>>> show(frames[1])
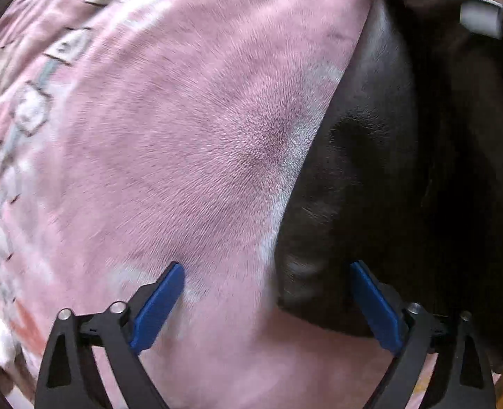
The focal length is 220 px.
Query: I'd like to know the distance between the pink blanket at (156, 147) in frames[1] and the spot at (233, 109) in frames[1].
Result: 47 mm
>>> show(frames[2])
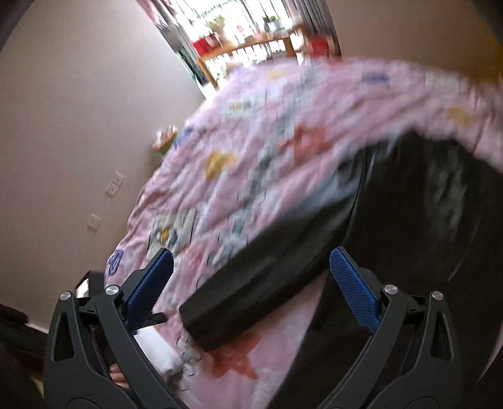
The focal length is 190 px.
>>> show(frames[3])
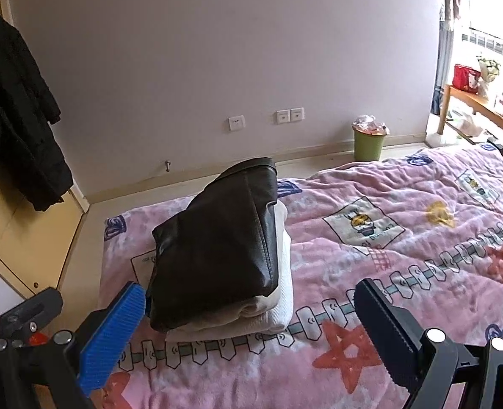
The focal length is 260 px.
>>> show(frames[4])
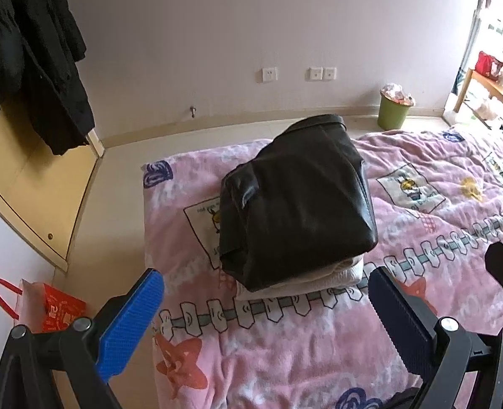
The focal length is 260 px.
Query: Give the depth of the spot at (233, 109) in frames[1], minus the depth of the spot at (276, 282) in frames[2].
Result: -246 mm
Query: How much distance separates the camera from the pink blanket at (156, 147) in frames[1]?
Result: 107 mm
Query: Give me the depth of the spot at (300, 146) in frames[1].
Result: 112 mm
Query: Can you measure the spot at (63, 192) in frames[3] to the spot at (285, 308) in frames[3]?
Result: 1216 mm
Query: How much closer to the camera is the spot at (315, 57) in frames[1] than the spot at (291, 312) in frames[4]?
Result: 401 mm
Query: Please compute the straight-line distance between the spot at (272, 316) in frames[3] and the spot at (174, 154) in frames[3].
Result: 1406 mm
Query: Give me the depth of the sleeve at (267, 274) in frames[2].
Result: 371 mm
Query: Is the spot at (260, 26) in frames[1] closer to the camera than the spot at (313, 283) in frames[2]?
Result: Yep
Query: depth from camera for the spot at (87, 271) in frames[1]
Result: 112 mm
